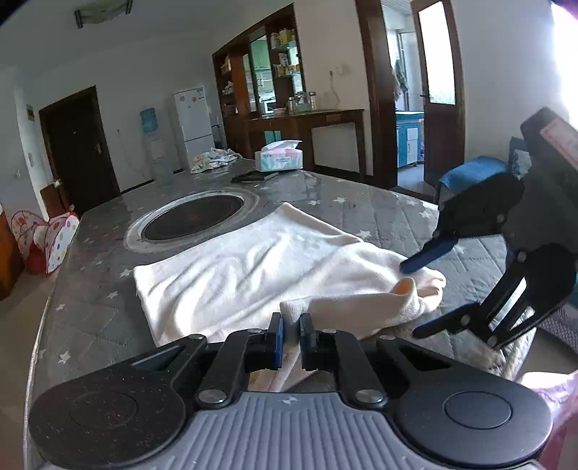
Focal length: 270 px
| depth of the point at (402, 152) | 271.1 centimeters. |
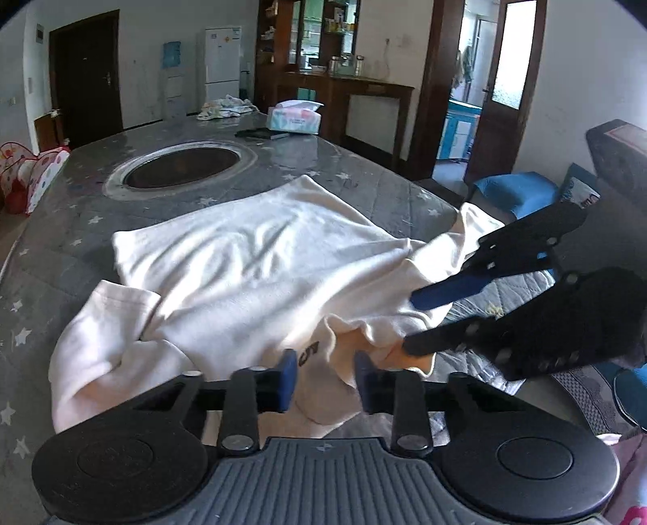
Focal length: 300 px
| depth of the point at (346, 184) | 45.5 centimeters. |
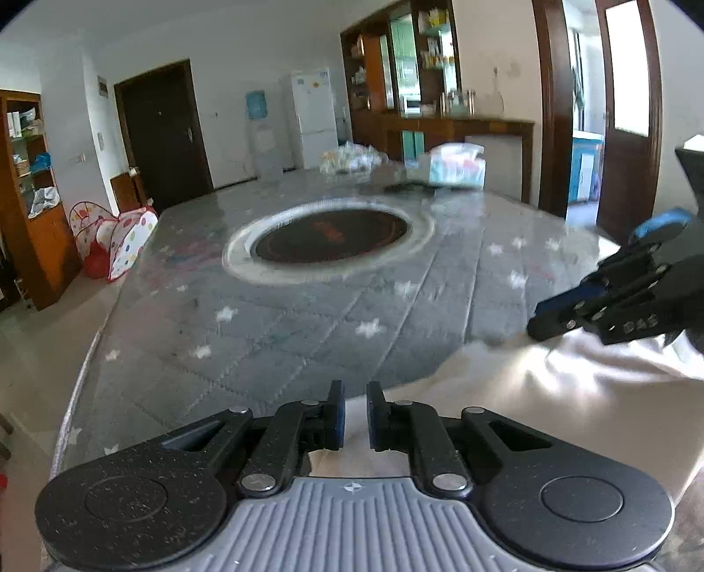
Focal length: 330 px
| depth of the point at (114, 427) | 19.6 centimeters. |
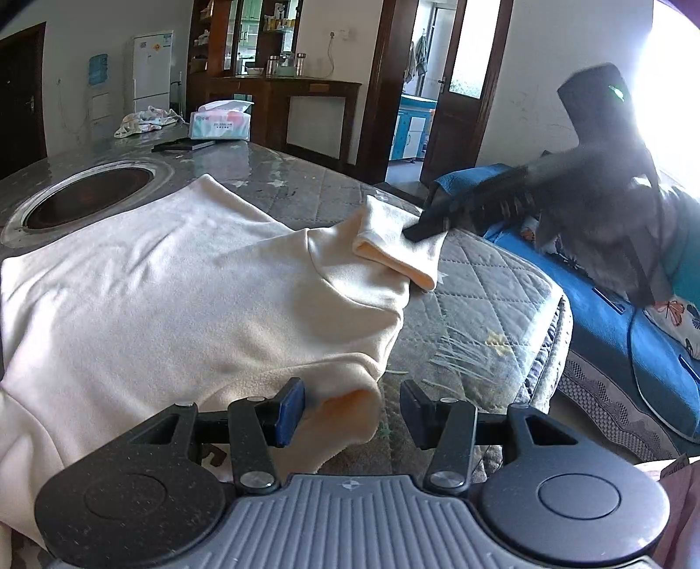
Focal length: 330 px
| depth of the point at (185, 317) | 19.3 centimeters. |
